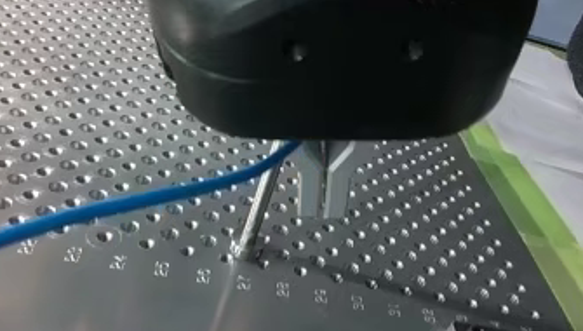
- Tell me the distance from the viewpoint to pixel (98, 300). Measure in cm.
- approx. 22.4 centimetres
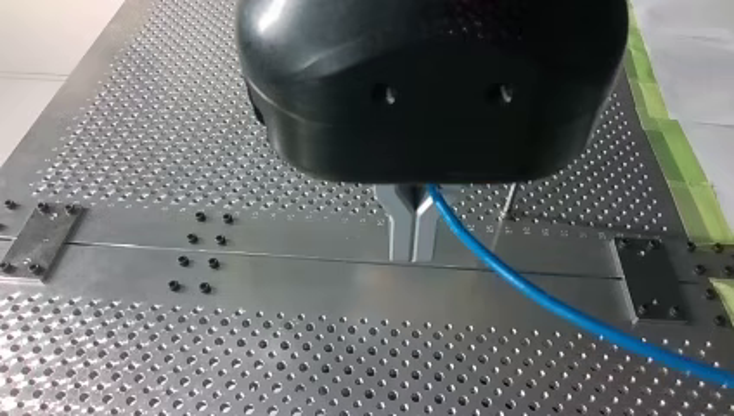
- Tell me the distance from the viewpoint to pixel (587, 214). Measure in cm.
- approx. 59.1 centimetres
